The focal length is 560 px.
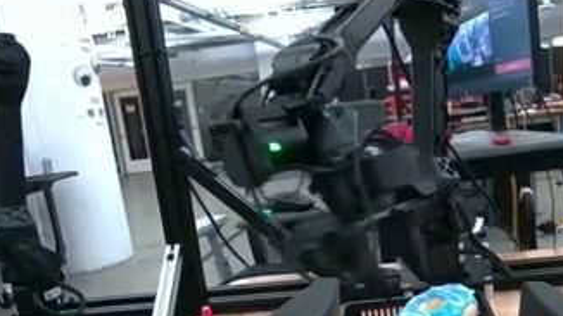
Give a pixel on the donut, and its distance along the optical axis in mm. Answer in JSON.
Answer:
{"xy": [441, 309], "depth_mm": 515}

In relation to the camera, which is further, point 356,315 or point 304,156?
point 356,315

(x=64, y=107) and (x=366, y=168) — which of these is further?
(x=64, y=107)

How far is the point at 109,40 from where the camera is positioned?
4793 millimetres

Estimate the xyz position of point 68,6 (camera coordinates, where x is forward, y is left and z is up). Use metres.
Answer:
(4.099, 1.376, 0.993)

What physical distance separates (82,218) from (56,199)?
20.0 cm

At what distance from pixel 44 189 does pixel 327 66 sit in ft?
12.091

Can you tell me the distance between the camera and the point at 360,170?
551 millimetres

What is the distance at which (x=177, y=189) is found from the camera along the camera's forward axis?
79.3 cm

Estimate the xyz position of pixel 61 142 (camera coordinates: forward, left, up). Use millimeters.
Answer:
(4032, 1427, 88)

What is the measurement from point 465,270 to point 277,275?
31.5 cm

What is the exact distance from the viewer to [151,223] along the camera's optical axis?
4.827 metres

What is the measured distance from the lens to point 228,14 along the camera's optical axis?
5050mm

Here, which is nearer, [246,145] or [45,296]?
[246,145]

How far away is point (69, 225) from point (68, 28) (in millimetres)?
1307

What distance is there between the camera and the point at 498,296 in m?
0.692

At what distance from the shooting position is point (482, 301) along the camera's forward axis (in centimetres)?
54.0

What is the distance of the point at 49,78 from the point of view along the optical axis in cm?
403.6
